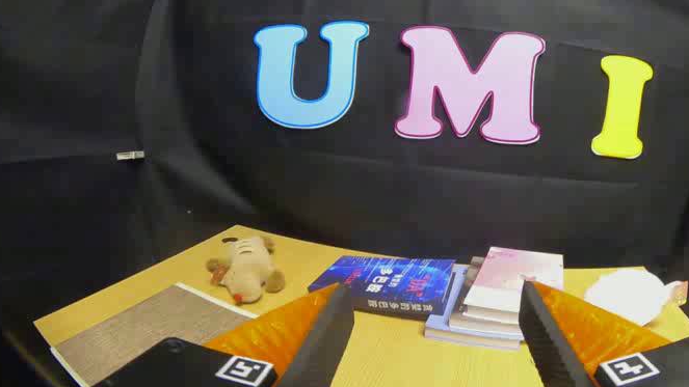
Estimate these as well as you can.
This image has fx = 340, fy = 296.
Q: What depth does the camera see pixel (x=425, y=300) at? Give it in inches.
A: approx. 21.5in
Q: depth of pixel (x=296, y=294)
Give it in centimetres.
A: approx. 68.7cm
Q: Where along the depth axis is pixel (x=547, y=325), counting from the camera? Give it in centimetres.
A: approx. 9.6cm
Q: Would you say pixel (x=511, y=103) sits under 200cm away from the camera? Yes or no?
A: yes
